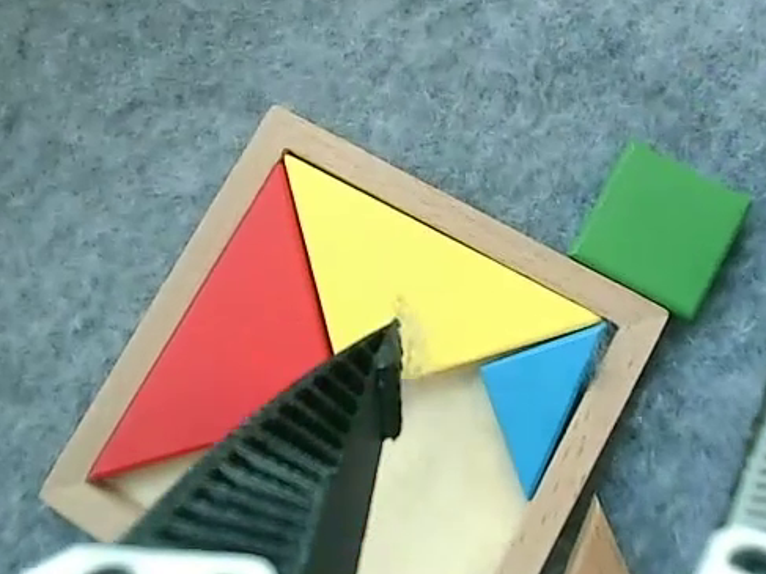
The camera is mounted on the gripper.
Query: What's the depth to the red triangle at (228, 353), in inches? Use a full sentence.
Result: The z-distance from the camera to the red triangle at (228, 353) is 7.4in.
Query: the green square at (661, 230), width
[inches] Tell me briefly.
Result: In reality, the green square at (661, 230) is 1.4in wide.
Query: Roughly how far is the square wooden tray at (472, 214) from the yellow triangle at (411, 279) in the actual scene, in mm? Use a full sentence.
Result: The real-world distance between the square wooden tray at (472, 214) and the yellow triangle at (411, 279) is approximately 24mm.
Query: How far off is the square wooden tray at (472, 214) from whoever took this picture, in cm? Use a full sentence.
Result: The square wooden tray at (472, 214) lies at roughly 19.2cm from the camera.
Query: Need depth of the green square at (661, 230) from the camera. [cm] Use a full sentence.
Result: The green square at (661, 230) appears at a camera distance of 18.4cm.
